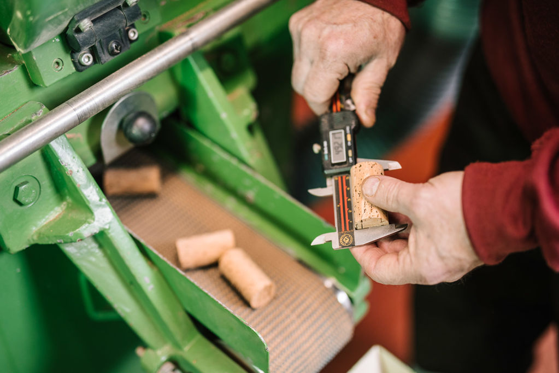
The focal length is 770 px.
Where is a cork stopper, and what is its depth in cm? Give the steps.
Pixel: (359, 201)
Edges: (362, 162), (368, 227)
Size in pixels = √((368 - 362)² + (227 - 162)²) = 65 px
Real size ≈ 4.4 cm
Depth = focal length × real size / size in pixels = 770 × 4.4 / 65 = 52.1 cm
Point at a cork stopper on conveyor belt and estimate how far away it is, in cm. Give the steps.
Pixel: (247, 277)
Edges: (224, 252), (269, 302)
Size in pixels = √((269 - 224)² + (302 - 252)²) = 67 px
Real size ≈ 4.9 cm
Depth = focal length × real size / size in pixels = 770 × 4.9 / 67 = 56.3 cm
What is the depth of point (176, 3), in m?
0.587
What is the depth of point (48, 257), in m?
0.583
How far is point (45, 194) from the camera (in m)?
0.523
